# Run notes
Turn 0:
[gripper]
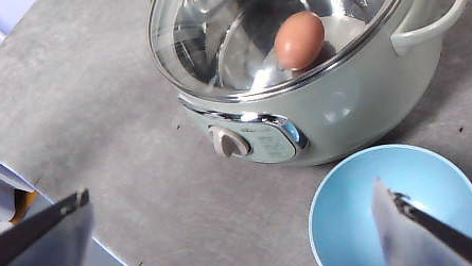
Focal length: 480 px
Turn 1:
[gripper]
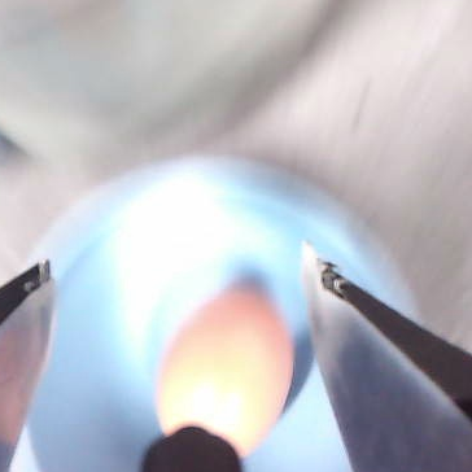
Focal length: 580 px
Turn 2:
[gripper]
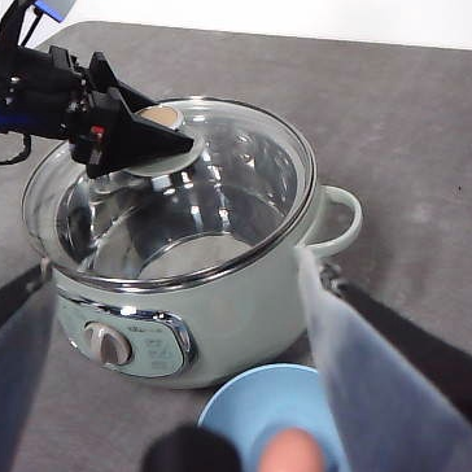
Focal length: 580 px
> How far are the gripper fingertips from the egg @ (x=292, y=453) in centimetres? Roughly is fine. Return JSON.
{"result_cm": 30}
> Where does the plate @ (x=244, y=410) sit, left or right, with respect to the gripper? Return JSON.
{"result": "right"}
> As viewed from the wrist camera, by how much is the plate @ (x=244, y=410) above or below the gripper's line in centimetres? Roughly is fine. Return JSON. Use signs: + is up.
{"up_cm": -24}
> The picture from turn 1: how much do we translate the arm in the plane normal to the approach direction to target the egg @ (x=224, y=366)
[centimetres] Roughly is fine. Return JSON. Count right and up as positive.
{"right_cm": 1, "up_cm": -5}
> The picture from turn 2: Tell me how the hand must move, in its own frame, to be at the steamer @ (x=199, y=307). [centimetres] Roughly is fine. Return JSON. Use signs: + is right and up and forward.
{"right_cm": 1, "up_cm": -16, "forward_cm": 21}
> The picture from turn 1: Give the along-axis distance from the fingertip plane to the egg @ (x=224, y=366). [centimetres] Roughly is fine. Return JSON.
{"result_cm": 3}
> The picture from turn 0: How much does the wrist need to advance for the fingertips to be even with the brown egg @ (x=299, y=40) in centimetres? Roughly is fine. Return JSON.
{"result_cm": 30}
